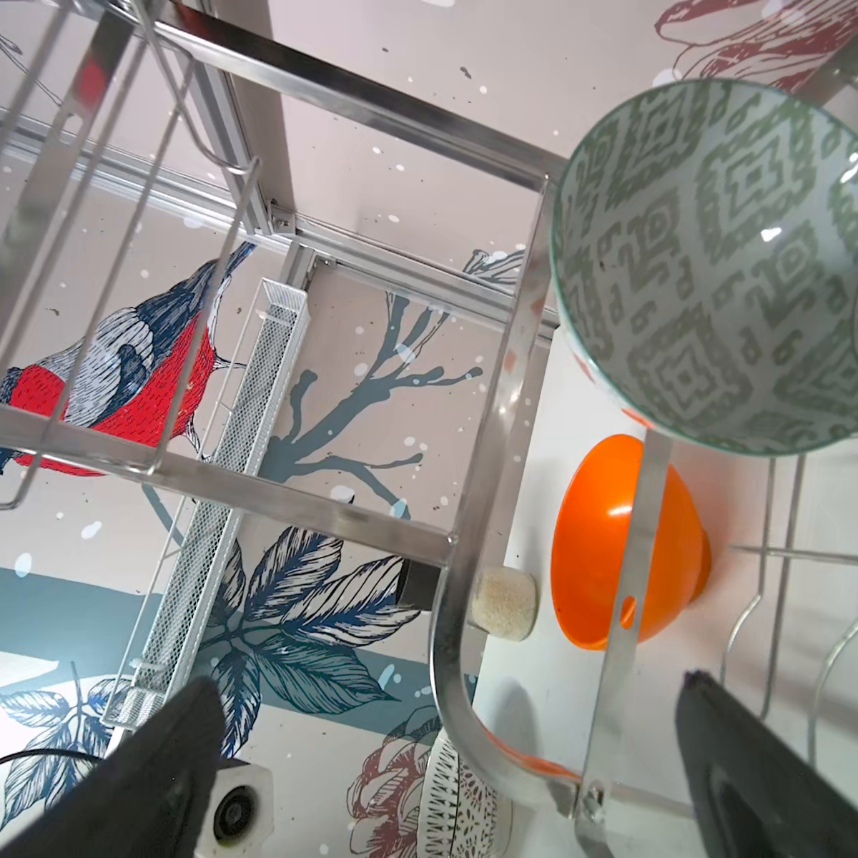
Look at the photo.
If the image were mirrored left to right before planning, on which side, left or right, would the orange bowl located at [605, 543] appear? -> Left
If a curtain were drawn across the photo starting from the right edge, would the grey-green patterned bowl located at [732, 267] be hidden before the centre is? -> Yes
